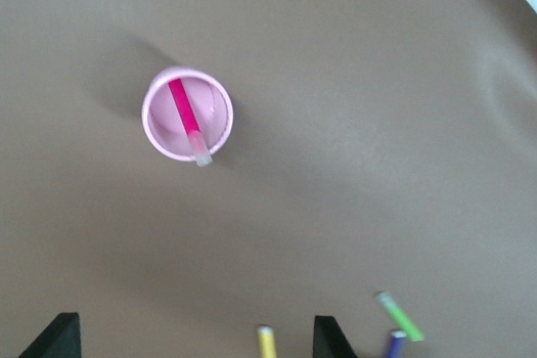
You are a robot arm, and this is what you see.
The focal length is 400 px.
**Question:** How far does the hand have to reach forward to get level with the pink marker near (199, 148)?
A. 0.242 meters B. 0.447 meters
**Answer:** A

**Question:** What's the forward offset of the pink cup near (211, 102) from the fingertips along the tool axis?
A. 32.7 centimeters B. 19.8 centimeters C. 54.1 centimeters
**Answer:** A

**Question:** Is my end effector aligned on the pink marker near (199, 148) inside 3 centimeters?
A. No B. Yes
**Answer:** A

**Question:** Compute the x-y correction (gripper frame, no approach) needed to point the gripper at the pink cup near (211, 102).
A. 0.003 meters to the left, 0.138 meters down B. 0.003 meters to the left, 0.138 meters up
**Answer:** B

